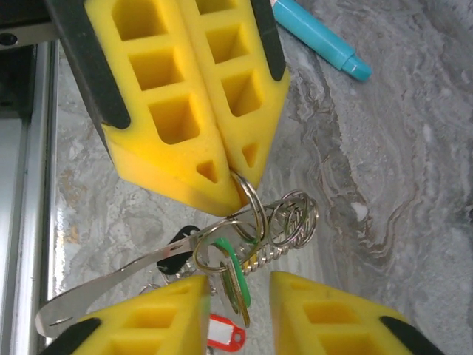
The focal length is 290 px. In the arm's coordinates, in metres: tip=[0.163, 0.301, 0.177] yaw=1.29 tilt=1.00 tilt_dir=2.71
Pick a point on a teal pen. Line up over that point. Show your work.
Teal pen: at (291, 16)
Where the gripper would land: (196, 324)
Gap right in the picture ≈ 0.106 m
Gap up in the picture ≈ 0.381 m
Picture right, in the arm's axes = (cos(yaw), sin(yaw)) = (cos(1.29), sin(1.29)) = (0.277, 0.961)
Picture up, in the arm's axes = (-sin(yaw), cos(yaw)) = (-0.961, 0.277)
Move = gap right * picture right + gap up * picture up = 0.106 * (0.277, 0.961) + 0.381 * (-0.961, 0.277) = (-0.337, 0.207) m
New position = tip + move = (0.163, 0.301) + (-0.337, 0.207) = (-0.174, 0.508) m
Distance to move = sqrt((-0.337)^2 + 0.207^2) = 0.395 m
Lined up before the move (within 0.02 m)? 0.395 >= 0.02, so no
